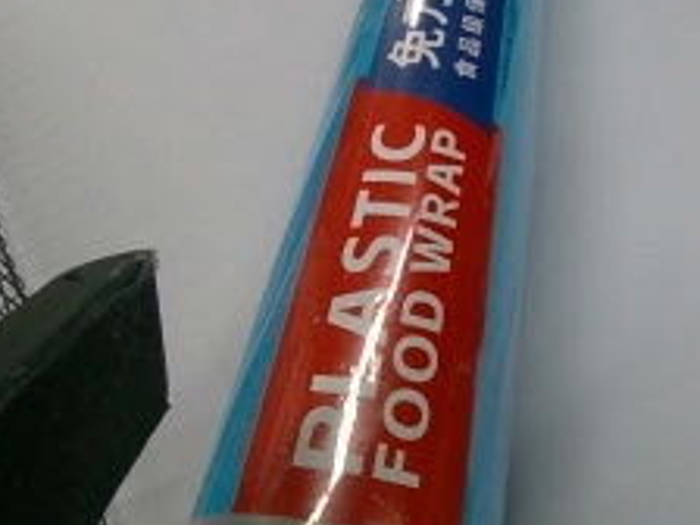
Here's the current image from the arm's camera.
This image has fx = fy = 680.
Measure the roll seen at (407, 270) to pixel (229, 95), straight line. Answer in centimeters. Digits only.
17.0
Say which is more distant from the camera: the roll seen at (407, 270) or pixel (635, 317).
pixel (635, 317)
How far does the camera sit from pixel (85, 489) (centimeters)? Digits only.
7.7
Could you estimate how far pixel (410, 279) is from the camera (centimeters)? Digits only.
14.0
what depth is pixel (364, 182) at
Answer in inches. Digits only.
6.1
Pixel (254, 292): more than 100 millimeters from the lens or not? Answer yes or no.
yes
